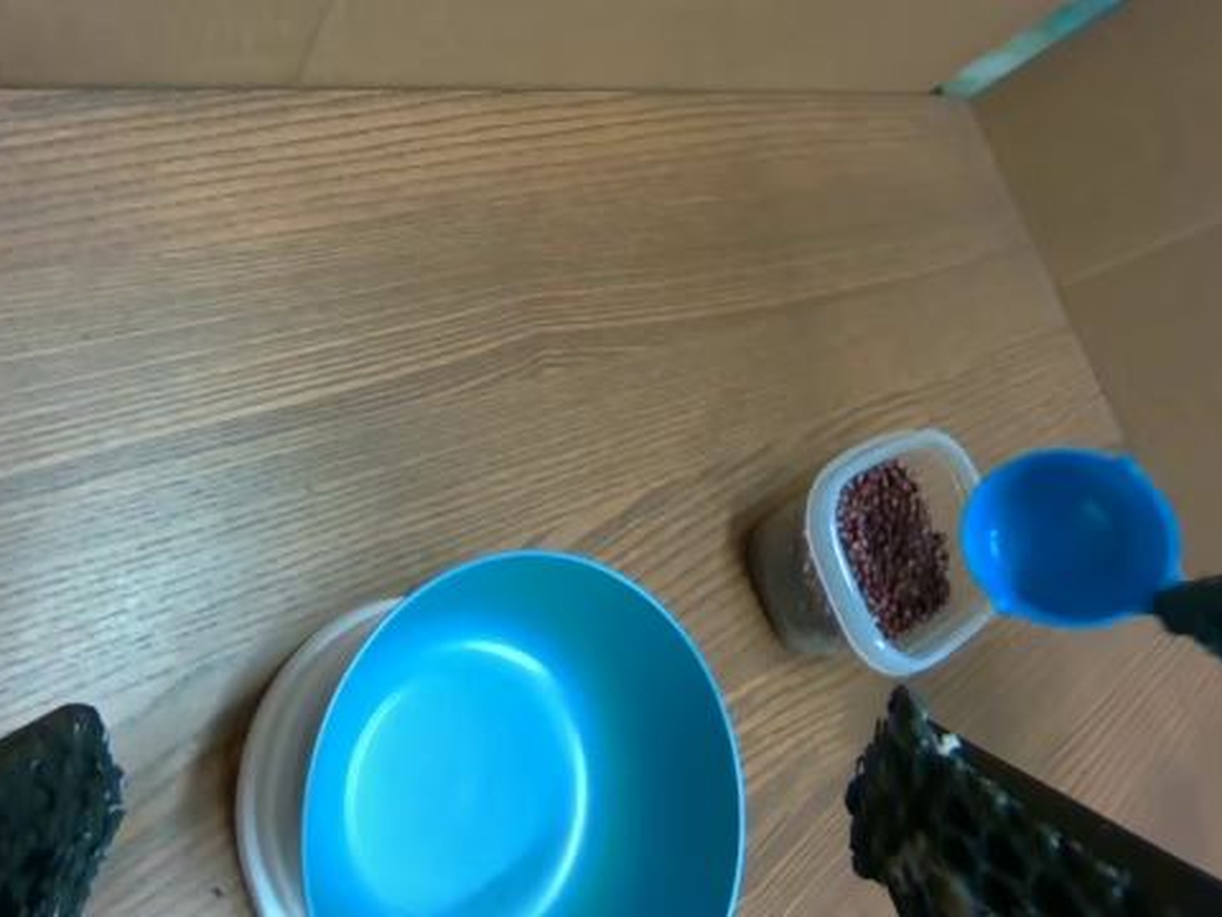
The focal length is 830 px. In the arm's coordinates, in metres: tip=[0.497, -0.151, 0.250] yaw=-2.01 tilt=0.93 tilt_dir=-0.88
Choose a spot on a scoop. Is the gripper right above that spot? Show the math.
Scoop: at (1070, 531)
Where the gripper would land: (148, 758)
Gap right in the picture ≈ 0.399 m
Gap up in the picture ≈ 0.112 m
Picture right, in the arm's axes = (cos(yaw), sin(yaw)) = (cos(-2.01), sin(-2.01)) = (-0.425, -0.905)
Picture up, in the arm's axes = (-sin(yaw), cos(yaw)) = (0.905, -0.425)
Move = gap right · picture right + gap up · picture up = 0.399 · (-0.425, -0.905) + 0.112 · (0.905, -0.425) = (-0.068, -0.409) m
Goal = tip + move = (0.497, -0.151) + (-0.068, -0.409) = (0.429, -0.560) m
Length of the move = √((-0.068)² + (-0.409)²) = 0.415 m
Lined up (within 0.02 m)? 0.415 ≥ 0.02, so no
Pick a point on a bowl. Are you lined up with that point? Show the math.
Bowl: at (528, 785)
Where the gripper would land: (148, 758)
Gap right in the picture ≈ 0.142 m
Gap up in the picture ≈ -0.008 m
Picture right, in the arm's axes = (cos(yaw), sin(yaw)) = (cos(-2.01), sin(-2.01)) = (-0.425, -0.905)
Picture up, in the arm's axes = (-sin(yaw), cos(yaw)) = (0.905, -0.425)
Move = gap right · picture right + gap up · picture up = 0.142 · (-0.425, -0.905) + (-0.008) · (0.905, -0.425) = (-0.068, -0.125) m
Goal = tip + move = (0.497, -0.151) + (-0.068, -0.125) = (0.429, -0.276) m
Length of the move = √((-0.068)² + (-0.125)²) = 0.142 m
Lined up (within 0.02 m)? 0.142 ≥ 0.02, so no
